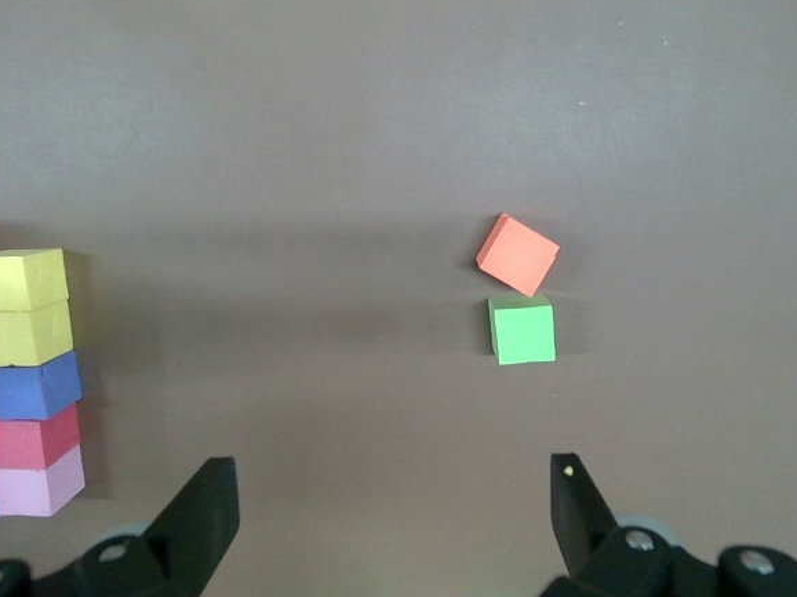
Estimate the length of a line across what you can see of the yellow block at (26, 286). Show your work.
Physical span ≈ 6.7 cm
Edges: (25, 249), (27, 310)
Apparent span = √((27 - 25)² + (310 - 249)²) = 61 px
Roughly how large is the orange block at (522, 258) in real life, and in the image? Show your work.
Physical span ≈ 6.7 cm
Edges: (488, 238), (546, 272)
Apparent span = √((546 - 488)² + (272 - 238)²) = 67 px
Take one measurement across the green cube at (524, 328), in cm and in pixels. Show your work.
Physical span ≈ 6.3 cm
Edges: (491, 331), (553, 326)
Apparent span = √((553 - 491)² + (331 - 326)²) = 62 px
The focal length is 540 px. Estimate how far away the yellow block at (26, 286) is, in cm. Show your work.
Distance = focal length × physical span / apparent span = 540 × 6.7 / 61 = 59.3 cm
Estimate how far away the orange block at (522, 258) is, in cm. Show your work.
Distance = focal length × physical span / apparent span = 540 × 6.7 / 67 = 54.0 cm
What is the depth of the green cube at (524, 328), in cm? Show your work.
Distance = focal length × physical span / apparent span = 540 × 6.3 / 62 = 54.9 cm
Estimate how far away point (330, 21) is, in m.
0.55
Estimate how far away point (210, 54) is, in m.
0.56
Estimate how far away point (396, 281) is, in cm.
60.0
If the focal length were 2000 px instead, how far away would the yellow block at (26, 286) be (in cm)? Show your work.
Distance = focal length × physical span / apparent span = 2000 × 6.7 / 61 = 219.7 cm
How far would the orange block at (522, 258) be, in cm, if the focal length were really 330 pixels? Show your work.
Distance = focal length × physical span / apparent span = 330 × 6.7 / 67 = 33.0 cm
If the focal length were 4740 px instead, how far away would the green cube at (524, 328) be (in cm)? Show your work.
Distance = focal length × physical span / apparent span = 4740 × 6.3 / 62 = 481.6 cm
